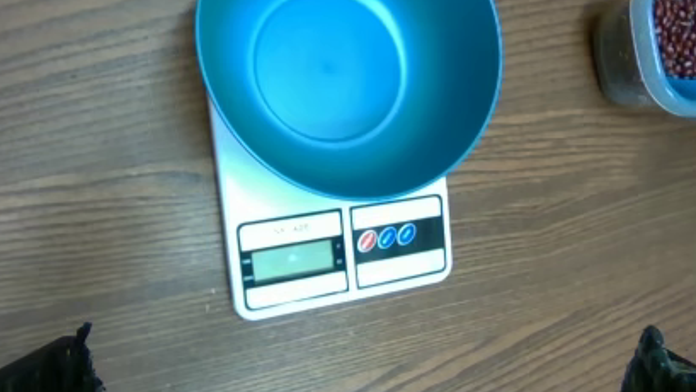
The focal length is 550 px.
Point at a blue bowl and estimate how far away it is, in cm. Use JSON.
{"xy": [349, 34], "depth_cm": 35.2}
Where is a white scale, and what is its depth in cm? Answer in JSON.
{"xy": [322, 251], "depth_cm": 35.6}
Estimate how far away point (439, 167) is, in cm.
30.1
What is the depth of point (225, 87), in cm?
29.1
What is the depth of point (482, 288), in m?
0.417
